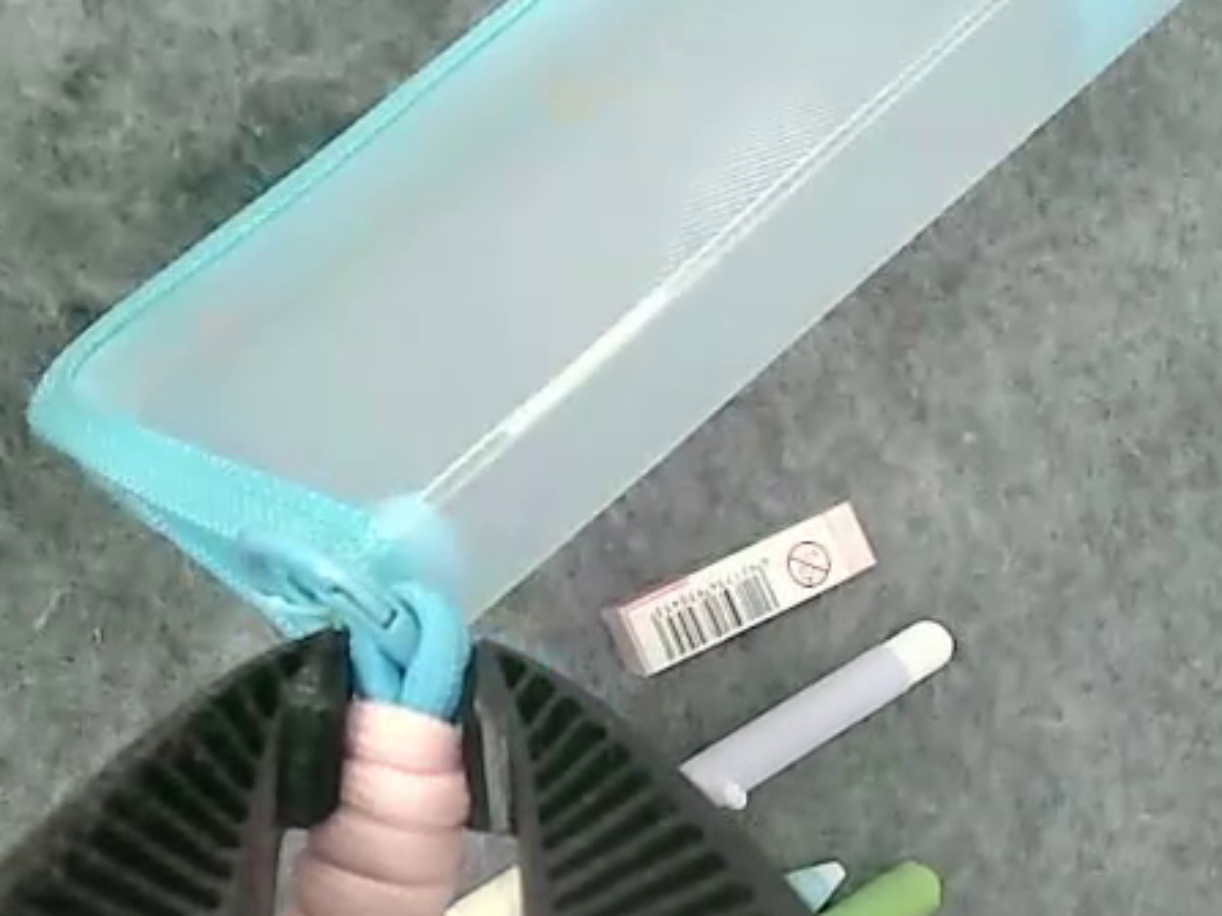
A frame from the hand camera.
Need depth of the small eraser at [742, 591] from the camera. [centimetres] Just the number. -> 26.6
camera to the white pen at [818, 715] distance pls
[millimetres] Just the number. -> 274
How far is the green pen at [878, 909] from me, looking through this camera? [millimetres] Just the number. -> 275
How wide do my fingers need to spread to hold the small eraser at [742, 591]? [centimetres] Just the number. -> 1.6
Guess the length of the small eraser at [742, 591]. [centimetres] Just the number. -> 6.1
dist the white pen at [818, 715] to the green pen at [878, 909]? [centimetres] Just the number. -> 4.5
